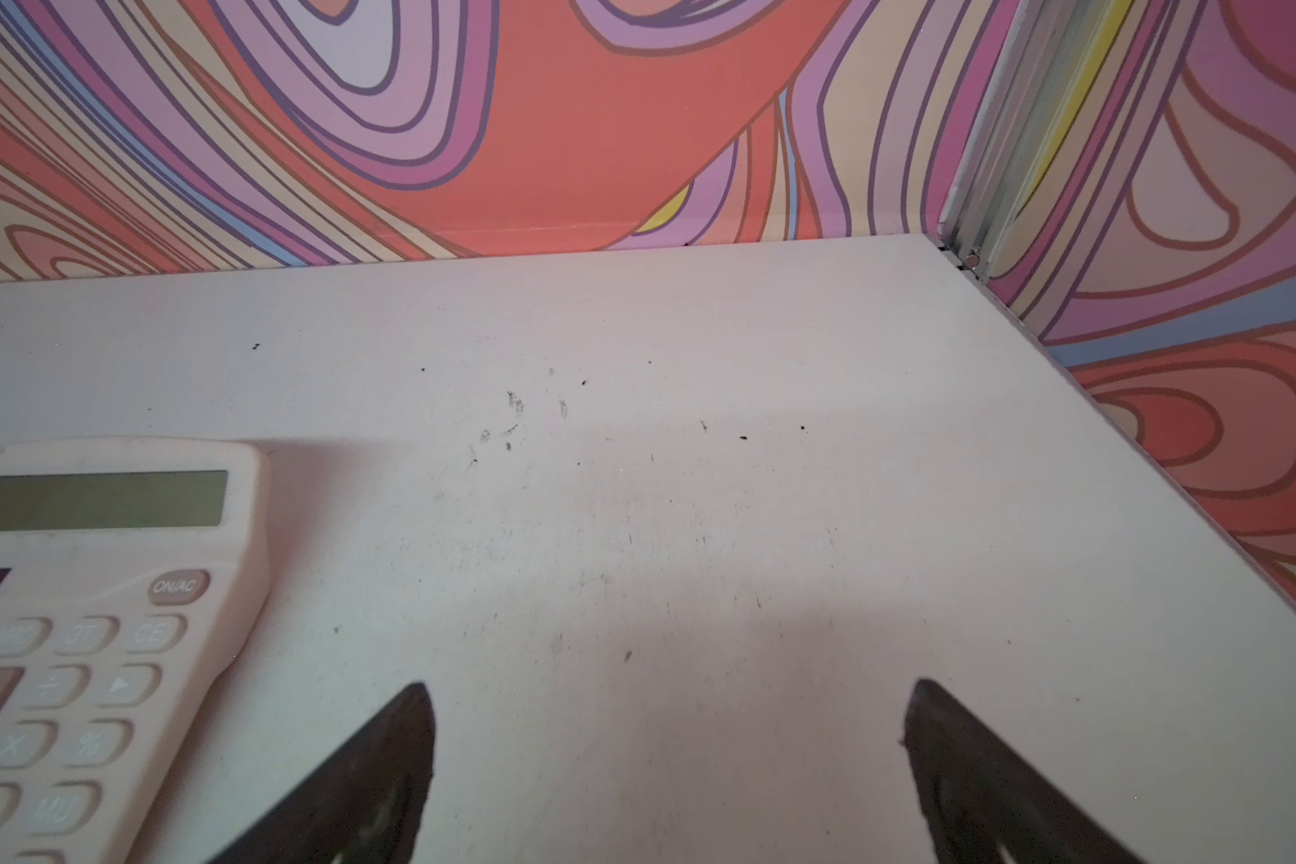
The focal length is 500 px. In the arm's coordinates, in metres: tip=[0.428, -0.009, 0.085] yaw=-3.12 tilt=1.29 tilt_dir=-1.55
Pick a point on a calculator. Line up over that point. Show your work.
Calculator: at (108, 597)
Spot straight below the gripper: (659, 809)
Gap right in the image ≈ -0.179 m
Gap up in the image ≈ 0.050 m
Image right, in the arm's axes = (cos(yaw), sin(yaw)) = (cos(-3.12), sin(-3.12)) = (-1.000, -0.022)
Image up, in the arm's axes = (-sin(yaw), cos(yaw)) = (0.022, -1.000)
Move = gap right × image right + gap up × image up = -0.179 × (-1.000, -0.022) + 0.050 × (0.022, -1.000) = (0.180, -0.046) m
Target = tip + move = (0.428, -0.009) + (0.180, -0.046) = (0.608, -0.055) m
Distance to move = √(0.180² + (-0.046)²) = 0.186 m
Lined up already (within 0.02 m)? 0.186 ≥ 0.02, so no
